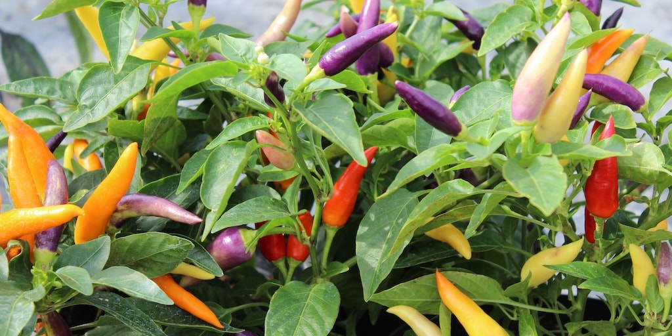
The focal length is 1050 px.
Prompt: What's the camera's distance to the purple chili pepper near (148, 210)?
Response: Somewhere near 48.5 cm.

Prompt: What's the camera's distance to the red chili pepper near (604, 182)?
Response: Somewhere near 47.9 cm.

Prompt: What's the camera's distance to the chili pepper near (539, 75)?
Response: Somewhere near 40.4 cm.

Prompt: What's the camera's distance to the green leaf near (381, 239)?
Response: Somewhere near 49.2 cm.

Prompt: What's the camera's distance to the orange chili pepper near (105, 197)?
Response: Somewhere near 48.0 cm.

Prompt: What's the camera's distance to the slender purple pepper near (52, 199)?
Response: Somewhere near 47.6 cm.

